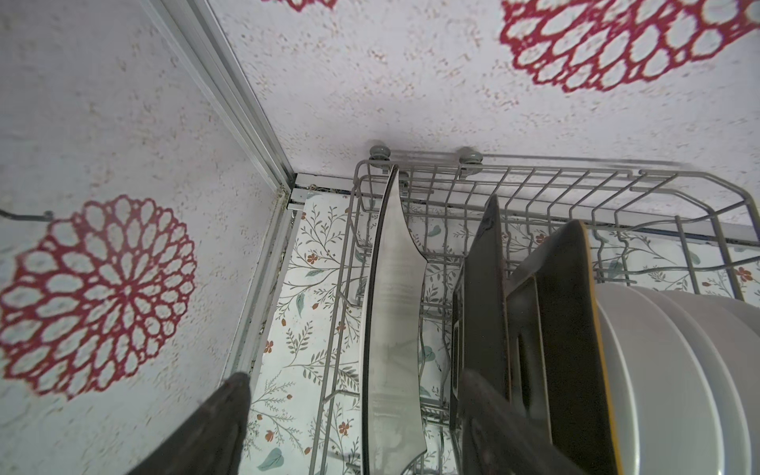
**Question:** My fingers vs the plate at pixel (669, 429): how far apart, left to right in centimetres?
**Answer:** 20.7cm right

**Question:** Along the approach direction, how far must the gripper still advance to reach the plate at pixel (669, 429) in centimetres?
**Answer:** 4.0cm

